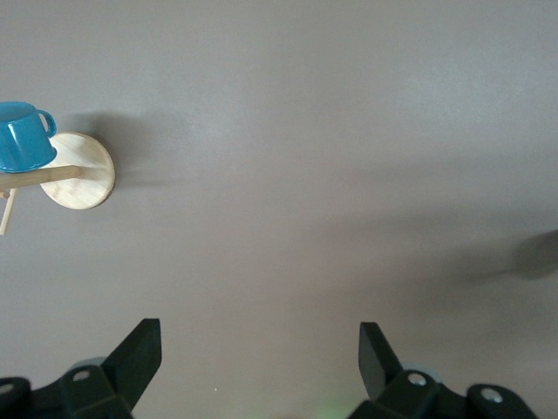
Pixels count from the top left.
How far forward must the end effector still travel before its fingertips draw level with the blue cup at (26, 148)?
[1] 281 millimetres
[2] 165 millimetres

1

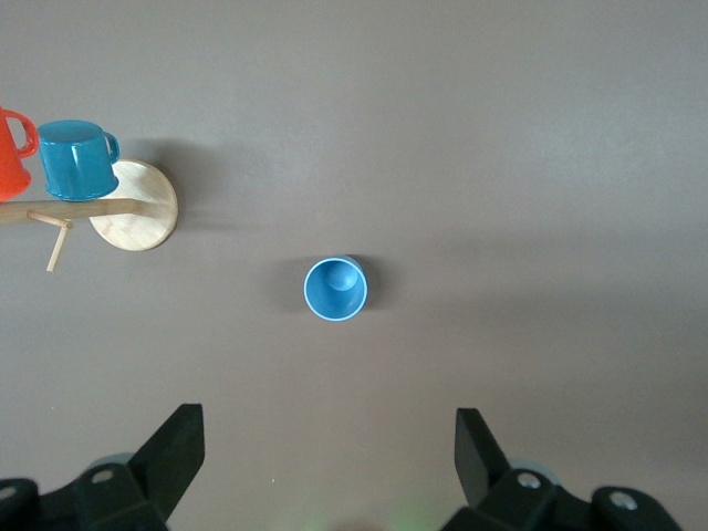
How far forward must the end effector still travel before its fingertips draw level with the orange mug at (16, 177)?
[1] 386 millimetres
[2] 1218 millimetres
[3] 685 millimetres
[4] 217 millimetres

4

